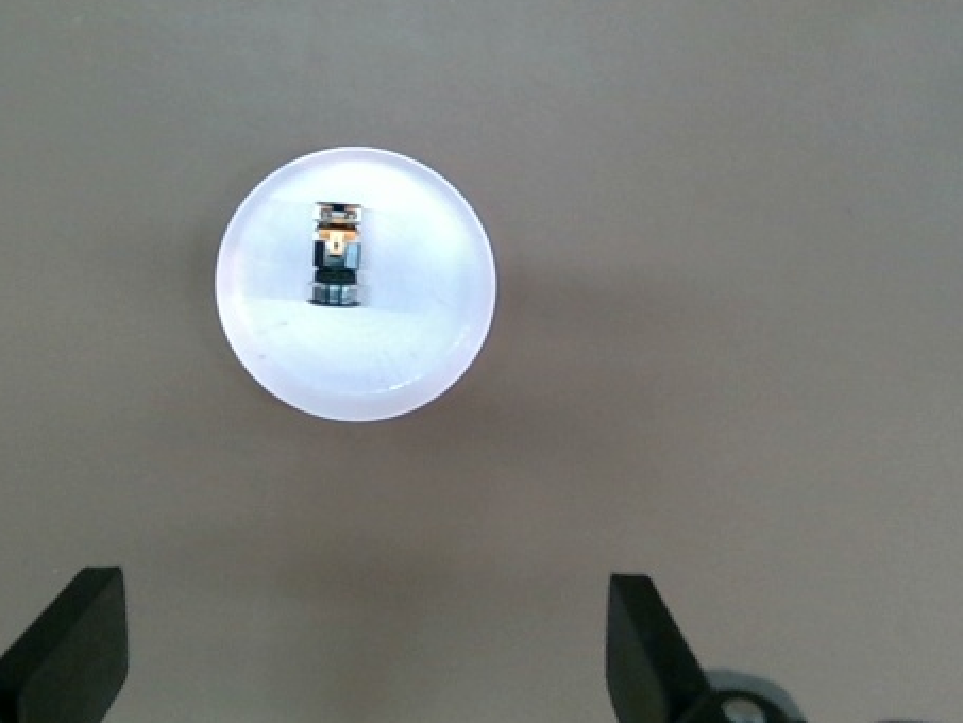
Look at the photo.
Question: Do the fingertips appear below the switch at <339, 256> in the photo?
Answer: yes

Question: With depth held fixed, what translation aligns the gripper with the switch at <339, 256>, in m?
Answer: 0.043 left, 0.042 up

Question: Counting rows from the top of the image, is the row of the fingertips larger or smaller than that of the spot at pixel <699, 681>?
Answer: smaller

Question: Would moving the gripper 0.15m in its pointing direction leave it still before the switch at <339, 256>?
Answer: yes

